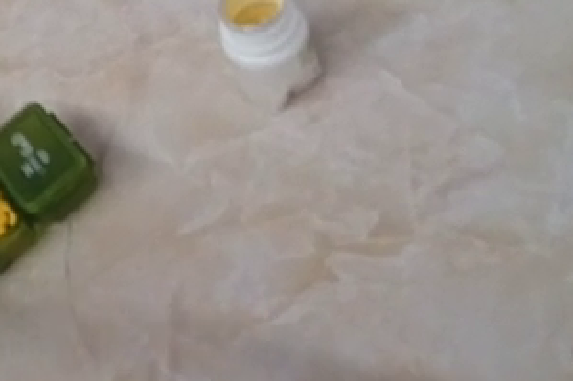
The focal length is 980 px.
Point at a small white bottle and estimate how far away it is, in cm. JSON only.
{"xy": [263, 23], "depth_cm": 30.3}
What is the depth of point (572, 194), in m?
0.295
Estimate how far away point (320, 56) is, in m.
0.347
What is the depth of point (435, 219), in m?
0.309
